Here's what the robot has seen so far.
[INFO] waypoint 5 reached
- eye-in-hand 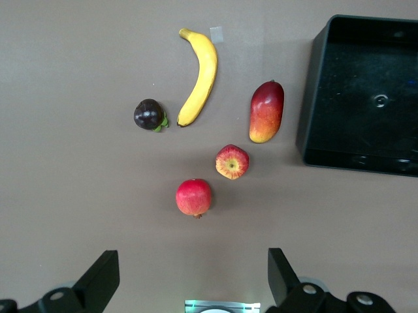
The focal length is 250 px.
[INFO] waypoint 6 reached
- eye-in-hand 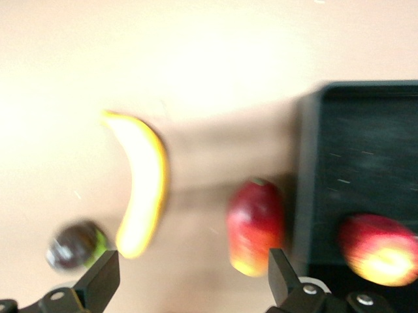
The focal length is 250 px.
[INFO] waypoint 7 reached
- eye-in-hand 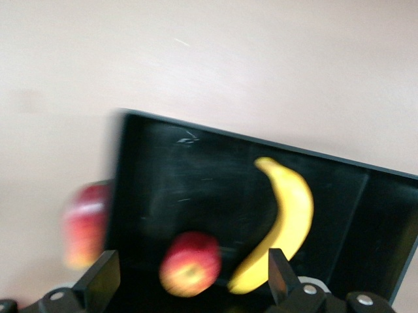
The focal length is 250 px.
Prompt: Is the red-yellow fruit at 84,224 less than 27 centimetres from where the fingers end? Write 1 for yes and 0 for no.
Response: 1

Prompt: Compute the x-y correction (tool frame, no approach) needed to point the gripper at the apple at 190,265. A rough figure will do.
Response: Translate 1 centimetre left and 8 centimetres down.

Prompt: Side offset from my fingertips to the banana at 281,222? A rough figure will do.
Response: It's 10 centimetres right.

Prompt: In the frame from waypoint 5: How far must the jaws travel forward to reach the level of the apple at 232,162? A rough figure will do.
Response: 35 centimetres ahead.

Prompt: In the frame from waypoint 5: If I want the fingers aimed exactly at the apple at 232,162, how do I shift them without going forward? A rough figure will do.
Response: 5 centimetres right and 3 centimetres up, then it's aligned.

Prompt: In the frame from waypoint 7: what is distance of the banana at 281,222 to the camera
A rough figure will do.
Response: Depth: 34 centimetres.

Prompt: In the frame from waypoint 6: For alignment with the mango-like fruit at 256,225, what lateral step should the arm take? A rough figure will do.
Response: For the mango-like fruit at 256,225: 6 centimetres right.

